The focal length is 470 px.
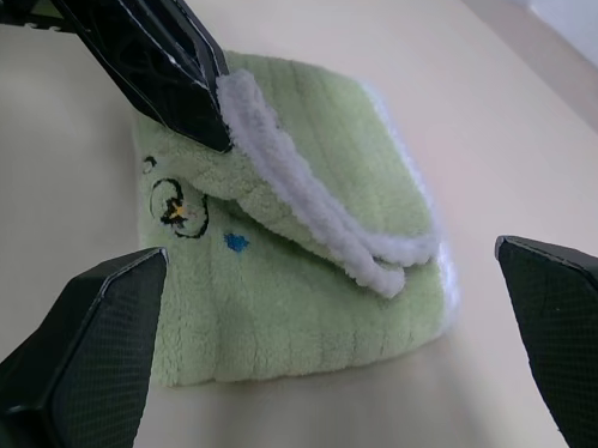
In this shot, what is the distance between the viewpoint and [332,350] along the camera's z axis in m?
0.168

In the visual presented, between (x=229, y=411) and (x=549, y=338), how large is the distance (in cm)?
9.7

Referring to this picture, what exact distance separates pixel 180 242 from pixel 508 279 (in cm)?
10.5

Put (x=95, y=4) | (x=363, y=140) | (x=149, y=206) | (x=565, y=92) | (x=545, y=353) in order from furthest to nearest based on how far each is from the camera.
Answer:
(x=565, y=92), (x=363, y=140), (x=149, y=206), (x=95, y=4), (x=545, y=353)

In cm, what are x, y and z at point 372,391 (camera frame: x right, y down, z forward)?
(2.6, 5.9, 16.7)

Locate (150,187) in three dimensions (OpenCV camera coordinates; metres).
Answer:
(-0.054, -0.013, 0.170)

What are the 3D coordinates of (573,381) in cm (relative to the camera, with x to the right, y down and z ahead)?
(4.5, 2.6, 7.7)

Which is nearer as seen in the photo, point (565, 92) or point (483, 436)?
point (483, 436)

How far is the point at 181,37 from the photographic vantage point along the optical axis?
0.126 meters

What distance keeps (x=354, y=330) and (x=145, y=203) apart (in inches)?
3.50

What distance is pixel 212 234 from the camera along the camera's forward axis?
0.551 feet

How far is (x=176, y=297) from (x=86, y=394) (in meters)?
0.089

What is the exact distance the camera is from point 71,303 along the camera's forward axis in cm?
6.8

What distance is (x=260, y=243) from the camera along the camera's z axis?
0.174 metres

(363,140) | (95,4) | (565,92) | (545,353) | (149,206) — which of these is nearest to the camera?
(545,353)

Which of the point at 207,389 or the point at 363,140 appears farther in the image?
the point at 363,140

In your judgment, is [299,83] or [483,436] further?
[299,83]

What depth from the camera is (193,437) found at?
13.7 centimetres

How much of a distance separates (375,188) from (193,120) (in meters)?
0.100

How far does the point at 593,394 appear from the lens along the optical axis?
0.071 metres

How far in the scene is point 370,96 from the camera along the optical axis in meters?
0.258

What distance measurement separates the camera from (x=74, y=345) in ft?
0.202

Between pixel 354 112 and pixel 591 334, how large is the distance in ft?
0.610
